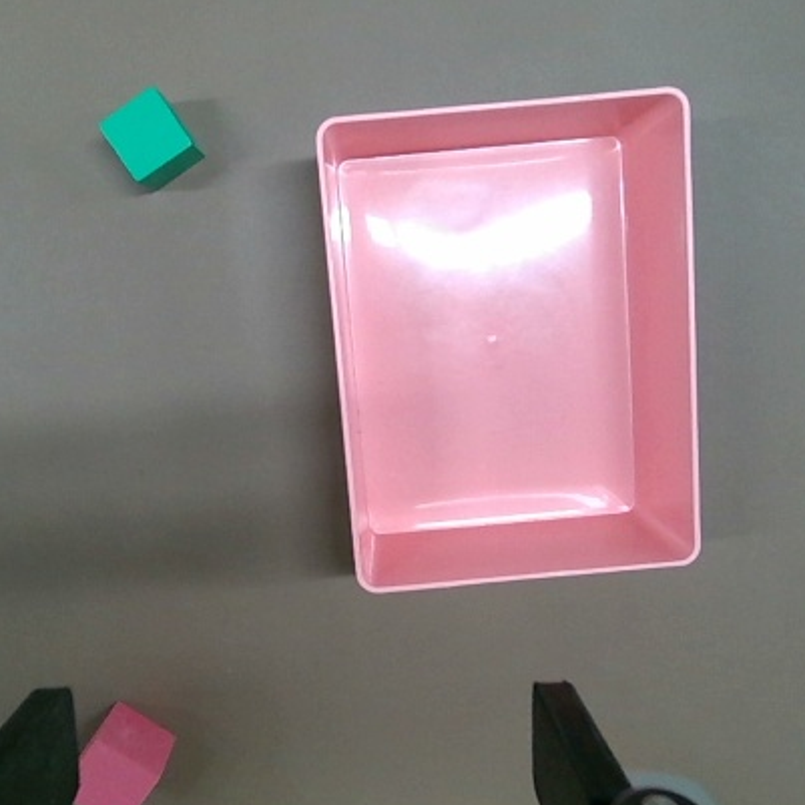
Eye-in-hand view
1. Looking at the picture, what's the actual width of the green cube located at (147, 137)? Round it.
Approx. 5 centimeters.
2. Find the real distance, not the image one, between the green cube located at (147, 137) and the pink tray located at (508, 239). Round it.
Approx. 28 centimeters.
